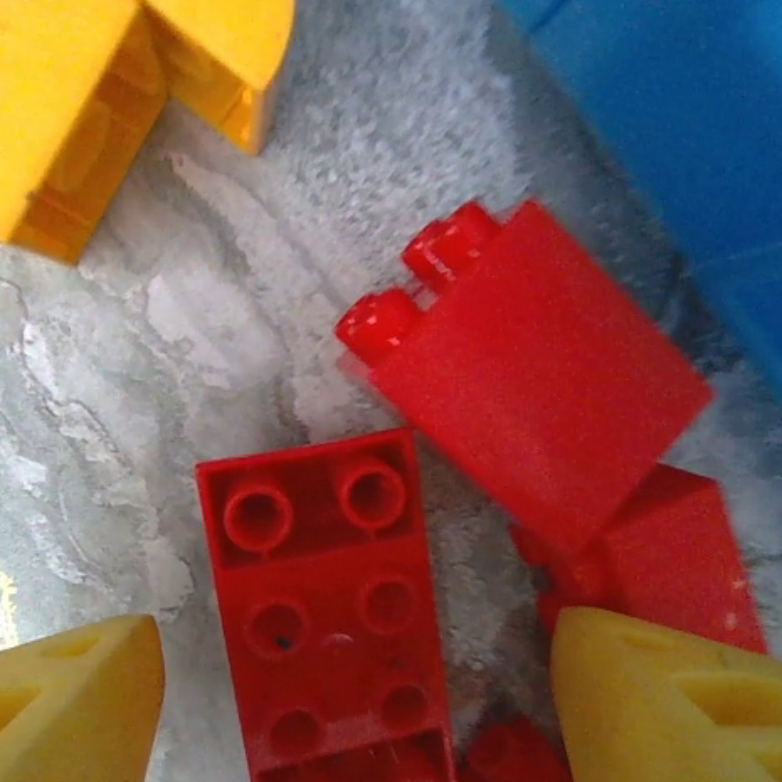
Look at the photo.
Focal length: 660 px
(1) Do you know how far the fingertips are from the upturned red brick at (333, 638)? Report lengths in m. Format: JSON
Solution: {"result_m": 0.004}
